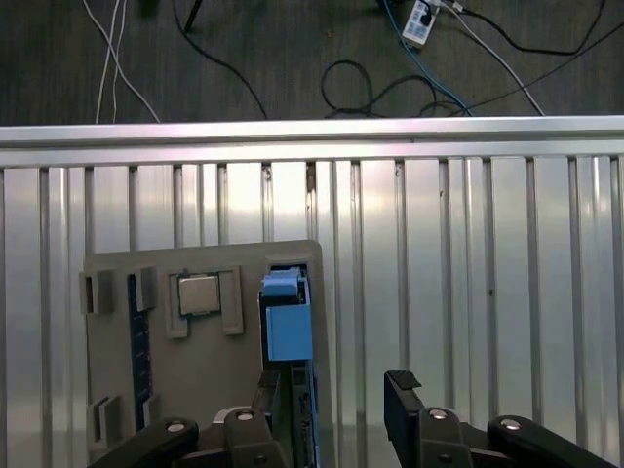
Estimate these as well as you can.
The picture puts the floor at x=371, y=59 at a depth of one hundred twenty centimetres.
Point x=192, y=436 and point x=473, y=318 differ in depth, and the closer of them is point x=192, y=436.
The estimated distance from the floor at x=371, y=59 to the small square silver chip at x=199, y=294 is one hundred ten centimetres.
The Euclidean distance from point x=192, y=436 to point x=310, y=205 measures twenty-seven centimetres.
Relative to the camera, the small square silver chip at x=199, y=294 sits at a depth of thirty-three centimetres.
